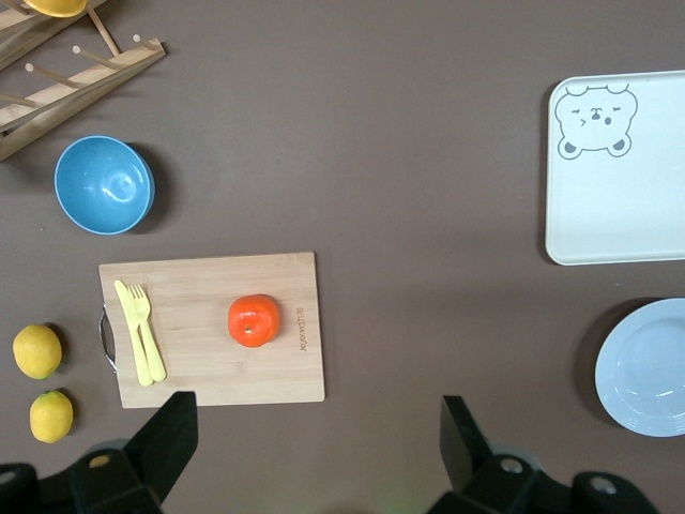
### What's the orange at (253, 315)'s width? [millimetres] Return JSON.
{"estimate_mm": 71}

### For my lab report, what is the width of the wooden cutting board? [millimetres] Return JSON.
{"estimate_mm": 323}

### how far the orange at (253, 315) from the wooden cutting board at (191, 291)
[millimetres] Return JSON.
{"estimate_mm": 126}

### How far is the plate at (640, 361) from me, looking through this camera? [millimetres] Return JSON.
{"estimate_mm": 639}

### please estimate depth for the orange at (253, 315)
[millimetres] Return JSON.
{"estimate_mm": 573}

